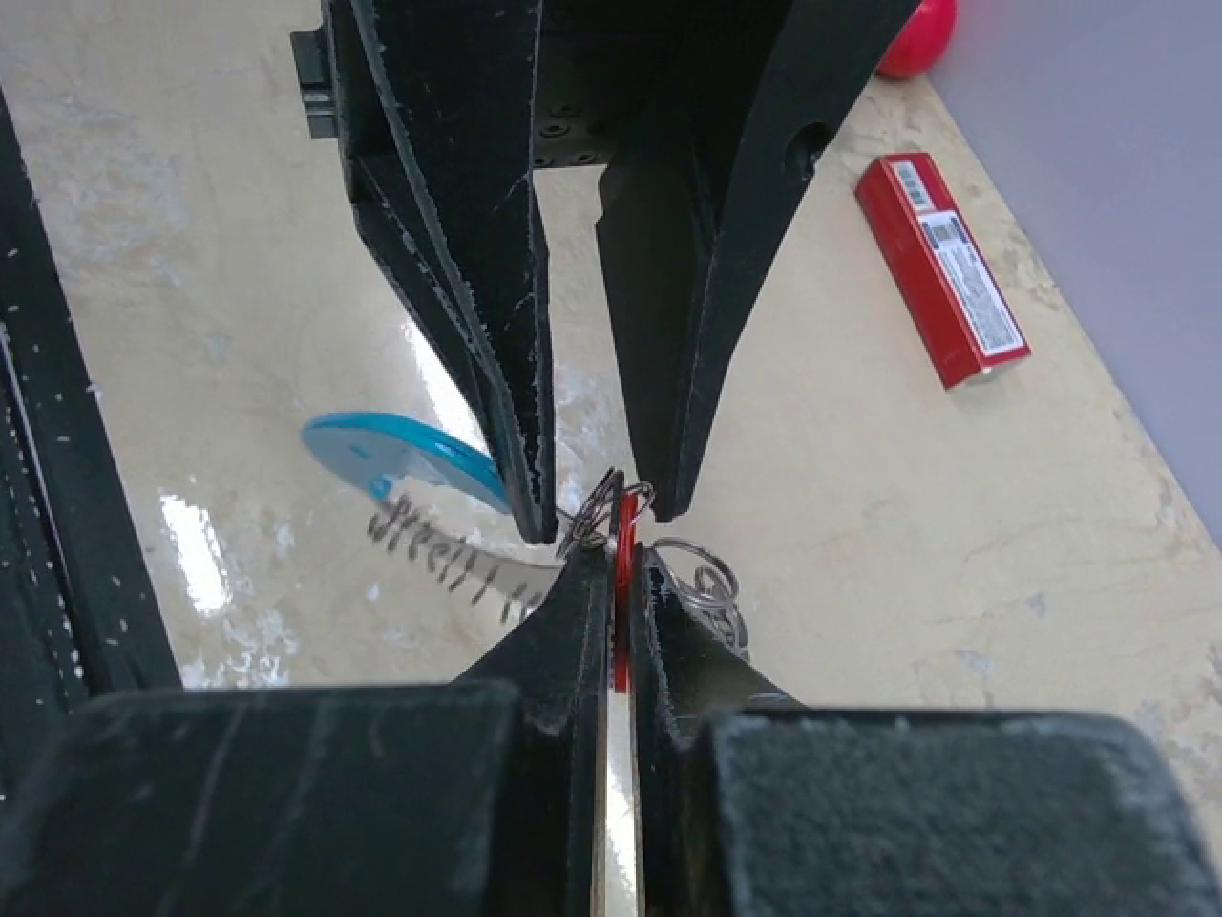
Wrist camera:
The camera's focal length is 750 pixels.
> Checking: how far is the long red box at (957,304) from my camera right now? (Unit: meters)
0.547 meters
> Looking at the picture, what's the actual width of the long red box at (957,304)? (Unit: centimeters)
6.2 centimeters
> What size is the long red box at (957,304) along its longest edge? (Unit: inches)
7.4 inches
